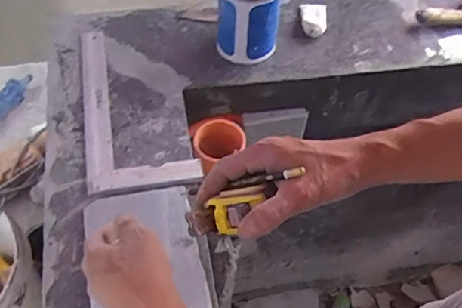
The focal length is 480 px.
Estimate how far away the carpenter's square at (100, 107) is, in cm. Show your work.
Endpoints: (101, 32), (101, 197)
Real size ≈ 27.0 cm
Size in pixels = 197 − 32 = 165 px
Depth = focal length × real size / size in pixels = 480 × 27.0 / 165 = 78.5 cm
